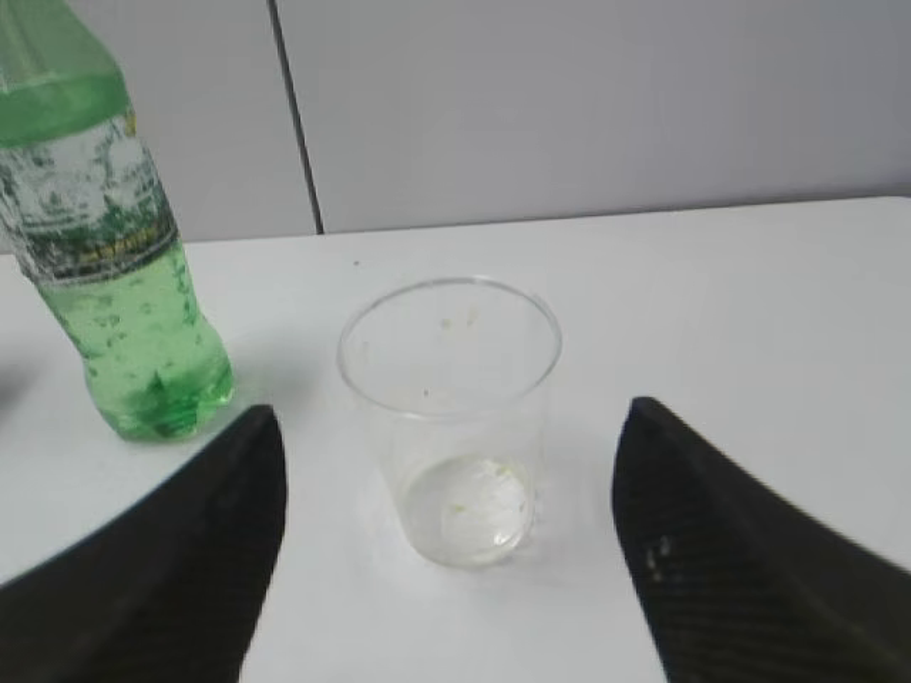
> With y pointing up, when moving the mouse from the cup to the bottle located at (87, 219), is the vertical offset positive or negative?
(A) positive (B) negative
A
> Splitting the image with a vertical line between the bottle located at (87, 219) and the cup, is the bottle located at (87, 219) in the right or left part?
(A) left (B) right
A
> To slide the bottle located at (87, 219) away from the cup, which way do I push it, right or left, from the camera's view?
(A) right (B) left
B
